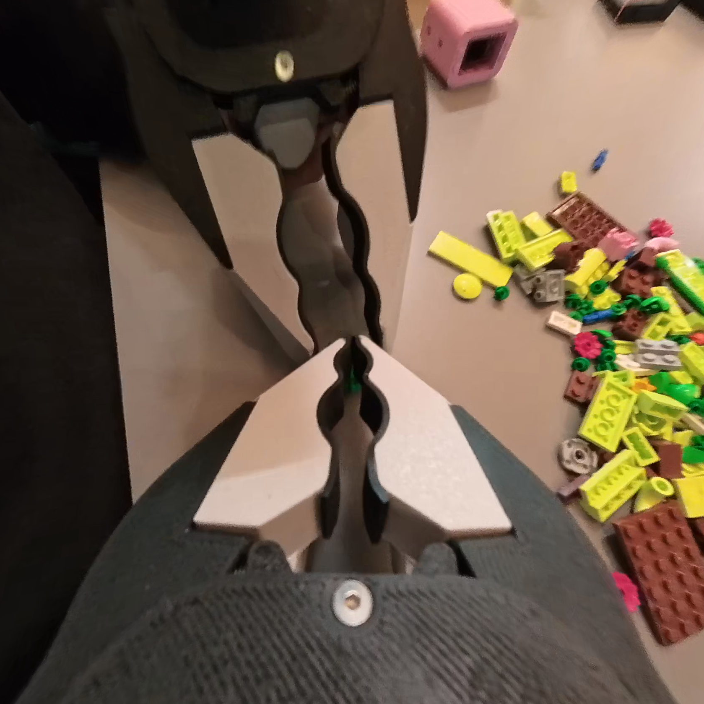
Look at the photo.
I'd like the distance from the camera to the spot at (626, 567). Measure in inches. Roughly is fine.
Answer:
It's 6 in away.
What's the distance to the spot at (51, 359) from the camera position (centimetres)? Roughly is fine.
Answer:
Somewhere near 15 cm.
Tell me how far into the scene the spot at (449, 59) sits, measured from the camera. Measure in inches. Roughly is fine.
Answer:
About 10 in.
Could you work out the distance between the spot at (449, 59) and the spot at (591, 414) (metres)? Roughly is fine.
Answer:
Roughly 0.25 m in a straight line.
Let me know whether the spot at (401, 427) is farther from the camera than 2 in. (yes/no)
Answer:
Yes.
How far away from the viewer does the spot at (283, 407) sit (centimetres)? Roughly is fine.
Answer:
The depth is 9 cm.
